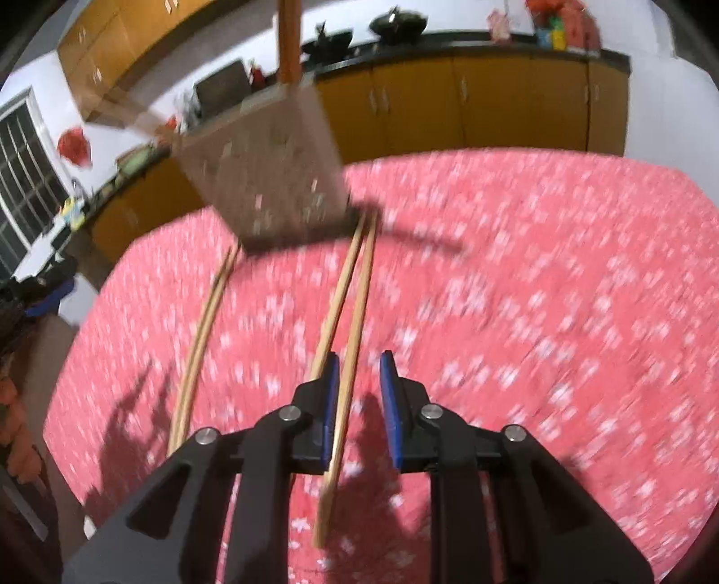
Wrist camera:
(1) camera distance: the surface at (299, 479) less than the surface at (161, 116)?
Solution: yes
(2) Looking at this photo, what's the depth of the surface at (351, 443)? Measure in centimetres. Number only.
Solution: 13.5
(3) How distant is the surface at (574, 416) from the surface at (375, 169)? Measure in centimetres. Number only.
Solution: 33.0
